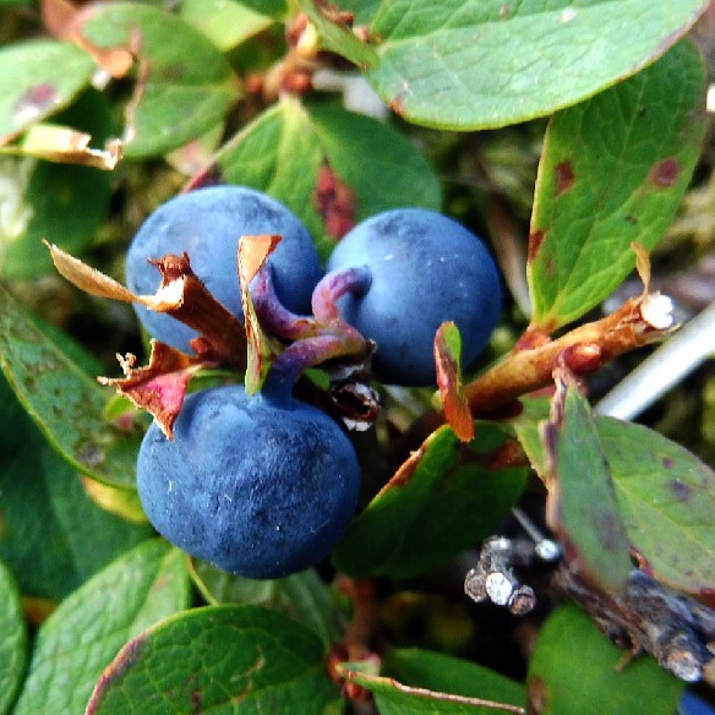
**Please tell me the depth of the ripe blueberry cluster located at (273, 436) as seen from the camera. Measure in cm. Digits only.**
5

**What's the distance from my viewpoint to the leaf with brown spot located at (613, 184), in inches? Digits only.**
2

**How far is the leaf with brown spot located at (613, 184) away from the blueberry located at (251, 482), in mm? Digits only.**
20

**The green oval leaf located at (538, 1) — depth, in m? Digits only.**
0.06

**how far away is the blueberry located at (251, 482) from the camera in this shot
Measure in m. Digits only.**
0.05

